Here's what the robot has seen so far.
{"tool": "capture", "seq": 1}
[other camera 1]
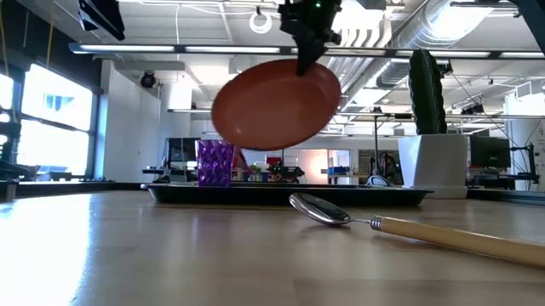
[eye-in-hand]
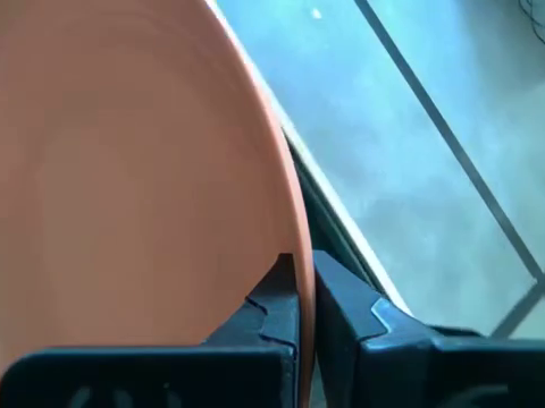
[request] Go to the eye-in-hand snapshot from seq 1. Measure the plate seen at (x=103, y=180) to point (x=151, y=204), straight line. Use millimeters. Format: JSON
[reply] {"result_mm": 28}
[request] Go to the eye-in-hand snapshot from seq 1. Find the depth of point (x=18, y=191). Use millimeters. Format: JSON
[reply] {"result_mm": 177}
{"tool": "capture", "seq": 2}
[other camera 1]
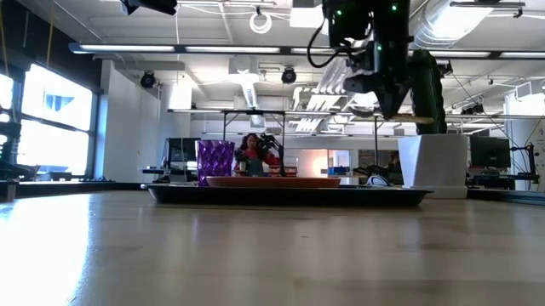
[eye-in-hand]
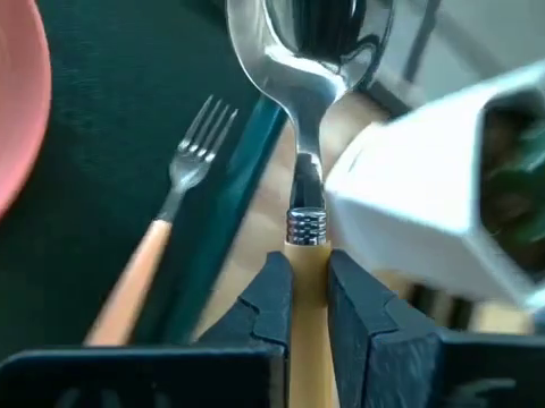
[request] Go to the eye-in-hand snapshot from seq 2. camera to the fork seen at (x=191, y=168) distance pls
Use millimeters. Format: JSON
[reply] {"result_mm": 262}
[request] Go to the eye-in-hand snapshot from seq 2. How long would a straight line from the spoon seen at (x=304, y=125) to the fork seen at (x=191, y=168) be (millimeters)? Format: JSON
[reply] {"result_mm": 171}
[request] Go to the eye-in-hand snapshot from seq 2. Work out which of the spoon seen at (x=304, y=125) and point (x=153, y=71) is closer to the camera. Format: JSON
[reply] {"result": "spoon seen at (x=304, y=125)"}
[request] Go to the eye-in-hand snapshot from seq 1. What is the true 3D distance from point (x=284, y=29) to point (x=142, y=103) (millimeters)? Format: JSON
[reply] {"result_mm": 1589}
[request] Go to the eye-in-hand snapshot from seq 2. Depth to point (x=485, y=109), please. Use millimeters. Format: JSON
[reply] {"result_mm": 211}
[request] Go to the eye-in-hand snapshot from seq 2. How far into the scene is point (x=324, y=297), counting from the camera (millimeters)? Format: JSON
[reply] {"result_mm": 83}
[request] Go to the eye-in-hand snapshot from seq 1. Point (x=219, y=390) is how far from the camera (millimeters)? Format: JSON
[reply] {"result_mm": 35}
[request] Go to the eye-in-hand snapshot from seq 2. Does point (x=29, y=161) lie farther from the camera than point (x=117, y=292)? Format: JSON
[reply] {"result": false}
